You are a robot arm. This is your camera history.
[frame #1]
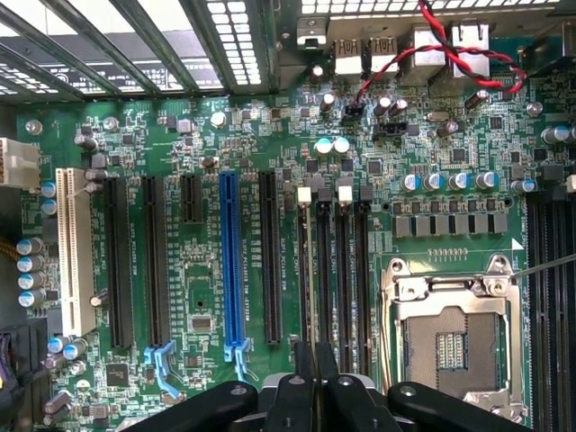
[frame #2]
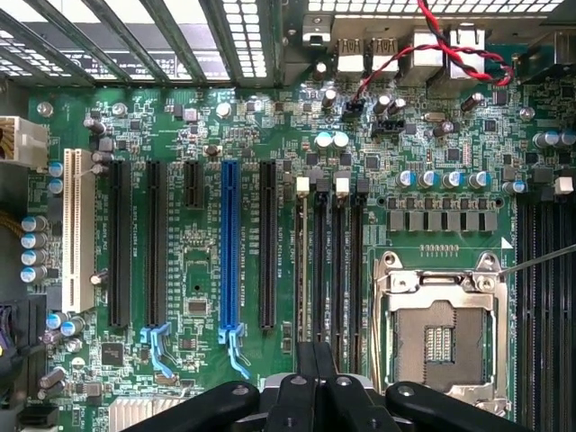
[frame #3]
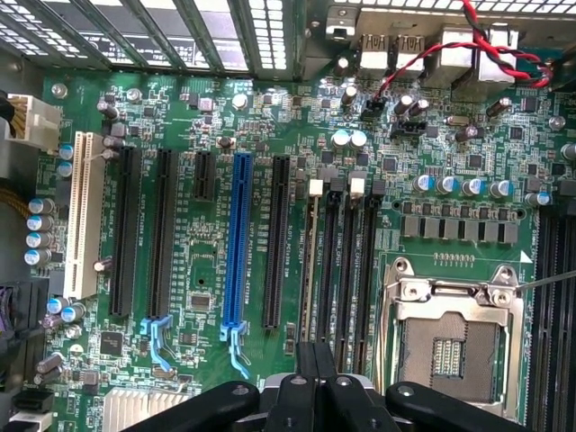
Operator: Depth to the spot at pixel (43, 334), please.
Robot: 19.3 cm
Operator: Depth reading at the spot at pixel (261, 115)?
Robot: 19.4 cm
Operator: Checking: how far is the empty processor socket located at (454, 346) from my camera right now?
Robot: 18.8 cm
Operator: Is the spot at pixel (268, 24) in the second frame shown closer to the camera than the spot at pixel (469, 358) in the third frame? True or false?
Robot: true
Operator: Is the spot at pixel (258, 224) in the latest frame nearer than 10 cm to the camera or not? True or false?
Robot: false
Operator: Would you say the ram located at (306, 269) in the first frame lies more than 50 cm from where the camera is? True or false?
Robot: false
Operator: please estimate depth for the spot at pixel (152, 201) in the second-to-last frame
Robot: 19.5 cm
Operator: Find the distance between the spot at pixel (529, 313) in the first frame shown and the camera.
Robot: 19.2 cm
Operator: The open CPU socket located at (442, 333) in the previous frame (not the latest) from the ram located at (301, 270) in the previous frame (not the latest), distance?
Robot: 8.6 cm
